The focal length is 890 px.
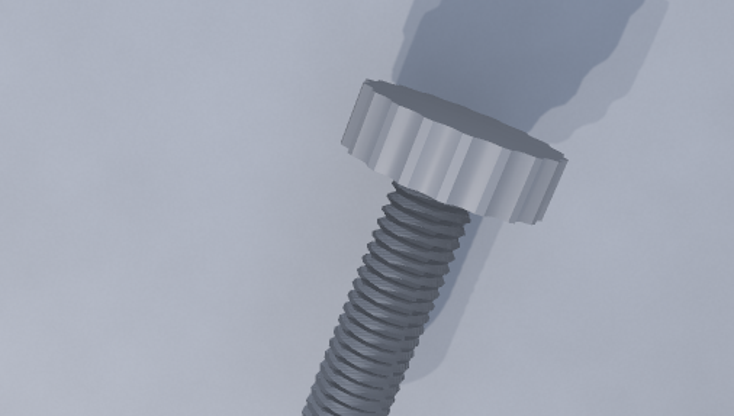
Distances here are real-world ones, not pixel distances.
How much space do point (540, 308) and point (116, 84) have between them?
0.12m

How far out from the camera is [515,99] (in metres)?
0.22

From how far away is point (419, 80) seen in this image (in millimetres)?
218

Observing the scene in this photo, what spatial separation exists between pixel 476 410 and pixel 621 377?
0.04m

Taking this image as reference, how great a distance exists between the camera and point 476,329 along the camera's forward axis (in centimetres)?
23.7

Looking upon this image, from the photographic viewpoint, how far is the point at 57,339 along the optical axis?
0.23 metres

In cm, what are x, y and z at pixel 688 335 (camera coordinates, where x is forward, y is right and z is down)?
(24.0, 8.5, 3.4)

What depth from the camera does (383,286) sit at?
0.20 metres

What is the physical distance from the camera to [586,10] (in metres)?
0.21

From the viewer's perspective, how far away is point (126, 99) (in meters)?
0.22

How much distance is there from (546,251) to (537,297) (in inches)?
0.51

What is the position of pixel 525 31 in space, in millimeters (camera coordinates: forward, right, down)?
(216, 39, -43)

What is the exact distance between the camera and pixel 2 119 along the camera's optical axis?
0.710 feet
